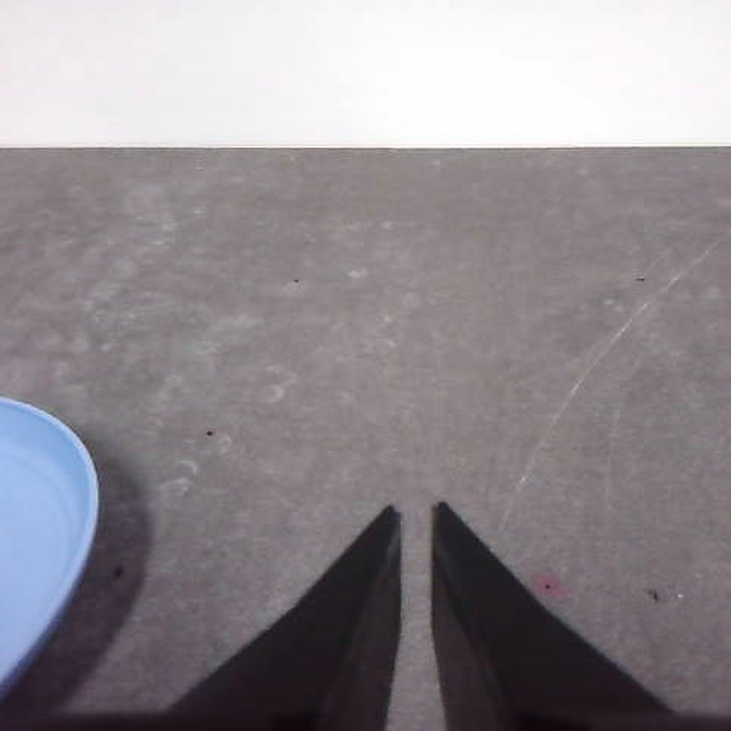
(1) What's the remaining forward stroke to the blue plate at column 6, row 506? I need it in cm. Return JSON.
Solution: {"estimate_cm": 13.4}
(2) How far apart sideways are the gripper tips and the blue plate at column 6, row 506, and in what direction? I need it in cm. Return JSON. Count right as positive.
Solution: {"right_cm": -16.4}
